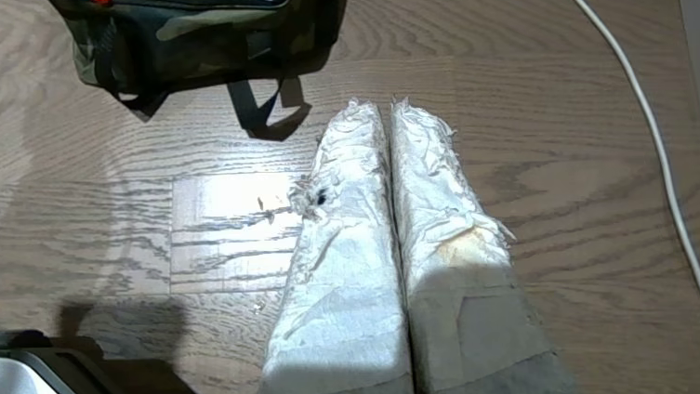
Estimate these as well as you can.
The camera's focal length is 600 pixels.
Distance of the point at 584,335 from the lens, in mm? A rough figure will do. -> about 652 millimeters
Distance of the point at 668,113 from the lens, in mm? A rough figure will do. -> about 683 millimeters
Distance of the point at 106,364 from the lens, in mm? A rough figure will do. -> about 647 millimeters
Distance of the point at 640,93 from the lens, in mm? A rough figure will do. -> about 681 millimeters
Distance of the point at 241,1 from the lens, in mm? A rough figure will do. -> about 558 millimeters
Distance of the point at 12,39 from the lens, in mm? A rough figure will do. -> about 708 millimeters
